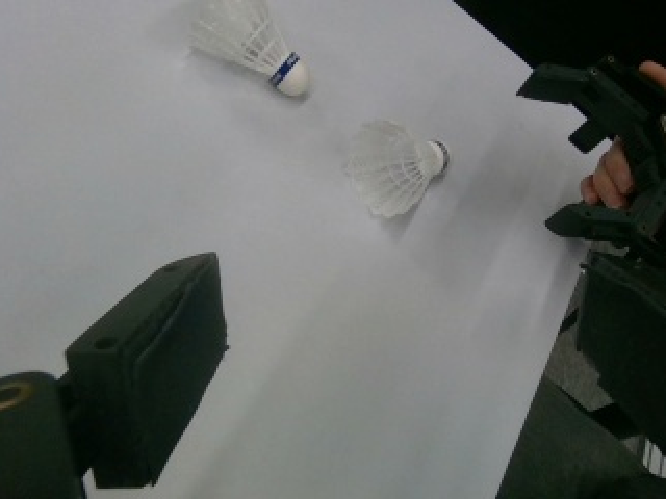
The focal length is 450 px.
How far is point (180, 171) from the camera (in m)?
0.271
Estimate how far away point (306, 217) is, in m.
0.292
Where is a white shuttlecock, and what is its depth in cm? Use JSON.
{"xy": [394, 161], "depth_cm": 33.1}
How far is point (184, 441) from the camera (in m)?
0.218
